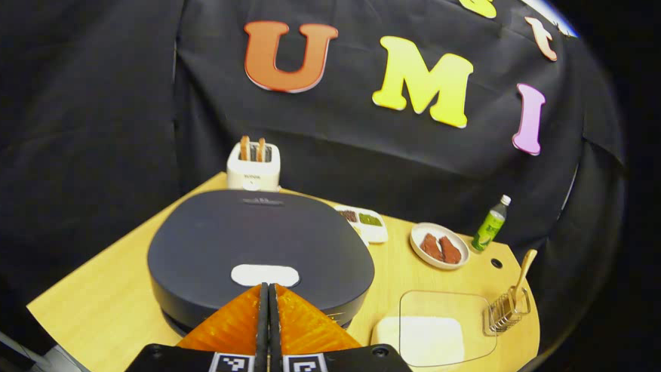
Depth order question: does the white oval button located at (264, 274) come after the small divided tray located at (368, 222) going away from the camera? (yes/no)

No

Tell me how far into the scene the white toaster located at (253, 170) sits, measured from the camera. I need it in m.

About 0.562 m.

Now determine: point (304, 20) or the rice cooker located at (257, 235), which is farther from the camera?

Point (304, 20) is the farther one.

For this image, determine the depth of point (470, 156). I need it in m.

Roughly 0.800 m.

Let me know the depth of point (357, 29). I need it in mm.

Roughly 679 mm.

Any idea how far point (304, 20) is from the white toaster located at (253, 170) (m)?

Just about 0.659 m.

